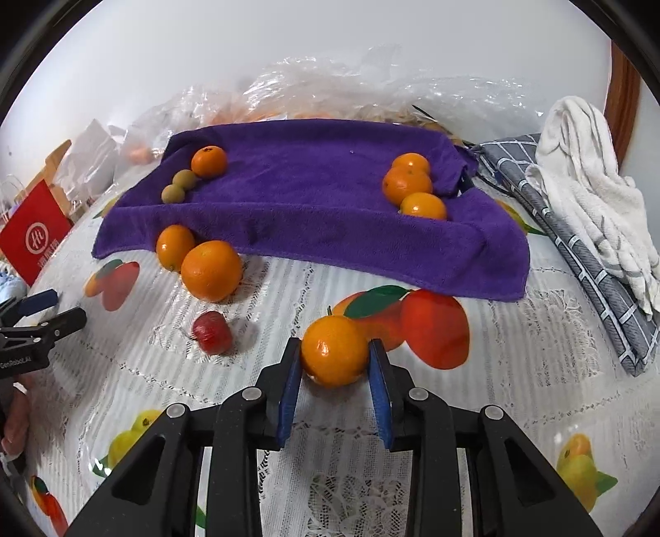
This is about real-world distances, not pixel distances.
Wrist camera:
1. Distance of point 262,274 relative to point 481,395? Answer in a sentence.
The distance is about 151 mm.
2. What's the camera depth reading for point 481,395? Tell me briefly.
108 mm or so.
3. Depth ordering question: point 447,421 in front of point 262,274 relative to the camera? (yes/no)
Yes
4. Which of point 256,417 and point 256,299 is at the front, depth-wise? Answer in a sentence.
Point 256,417 is in front.
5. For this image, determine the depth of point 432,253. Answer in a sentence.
It's about 142 mm away.
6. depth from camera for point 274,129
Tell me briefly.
289 mm from the camera.
